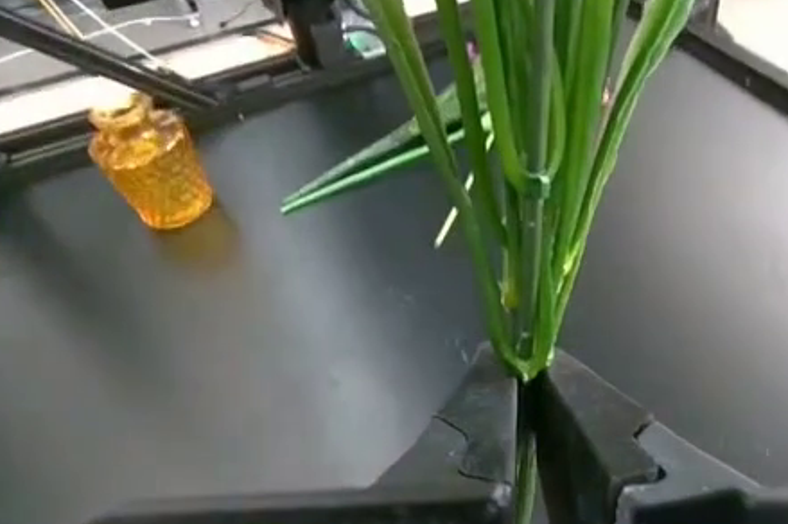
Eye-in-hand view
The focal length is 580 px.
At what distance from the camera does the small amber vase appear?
467 mm
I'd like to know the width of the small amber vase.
73 mm
